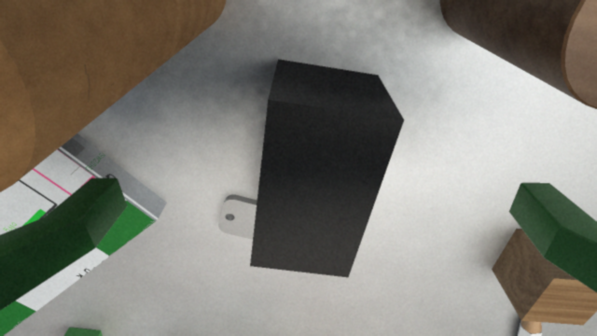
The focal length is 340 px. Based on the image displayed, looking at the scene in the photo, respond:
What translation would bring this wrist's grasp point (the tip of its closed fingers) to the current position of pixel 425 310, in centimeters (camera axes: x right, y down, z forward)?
(6.4, 6.9, 8.7)

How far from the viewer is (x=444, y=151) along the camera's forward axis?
12.7 cm

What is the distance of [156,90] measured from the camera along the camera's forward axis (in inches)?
4.56

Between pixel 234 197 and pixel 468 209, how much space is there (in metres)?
0.098

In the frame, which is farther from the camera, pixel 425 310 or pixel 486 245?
pixel 425 310

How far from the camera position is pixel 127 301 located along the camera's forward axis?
0.181 m

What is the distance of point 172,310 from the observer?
18.4 centimetres

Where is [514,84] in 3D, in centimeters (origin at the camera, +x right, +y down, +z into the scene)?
(7.2, -2.8, 11.2)

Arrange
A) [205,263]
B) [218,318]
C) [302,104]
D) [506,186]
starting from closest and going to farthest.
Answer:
[302,104], [506,186], [205,263], [218,318]

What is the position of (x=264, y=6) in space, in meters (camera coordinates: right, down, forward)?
(-0.010, -0.048, 0.101)

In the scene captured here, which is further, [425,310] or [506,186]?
[425,310]

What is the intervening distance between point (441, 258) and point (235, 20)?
13.5cm

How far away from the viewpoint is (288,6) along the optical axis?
3.96 inches

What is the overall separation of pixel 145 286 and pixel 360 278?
0.110 m

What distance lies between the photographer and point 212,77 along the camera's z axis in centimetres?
11.3

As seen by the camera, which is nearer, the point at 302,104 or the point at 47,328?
the point at 302,104

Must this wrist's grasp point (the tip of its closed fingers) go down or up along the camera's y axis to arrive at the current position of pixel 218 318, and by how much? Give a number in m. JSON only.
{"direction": "down", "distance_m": 0.077}

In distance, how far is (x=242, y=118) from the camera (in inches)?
4.76

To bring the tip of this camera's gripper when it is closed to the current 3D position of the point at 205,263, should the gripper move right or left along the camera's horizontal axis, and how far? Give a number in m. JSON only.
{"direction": "left", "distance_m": 0.049}

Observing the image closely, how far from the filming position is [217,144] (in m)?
0.127

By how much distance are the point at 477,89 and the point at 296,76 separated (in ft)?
0.207

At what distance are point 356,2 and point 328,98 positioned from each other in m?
0.035

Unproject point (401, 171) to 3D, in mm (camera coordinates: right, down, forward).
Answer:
(41, 1, 132)

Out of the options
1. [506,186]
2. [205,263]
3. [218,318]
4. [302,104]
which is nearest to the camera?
[302,104]

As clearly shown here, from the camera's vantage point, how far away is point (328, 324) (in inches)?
7.43

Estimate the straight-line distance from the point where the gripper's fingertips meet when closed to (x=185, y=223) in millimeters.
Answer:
80

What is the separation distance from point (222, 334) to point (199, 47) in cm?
16.3
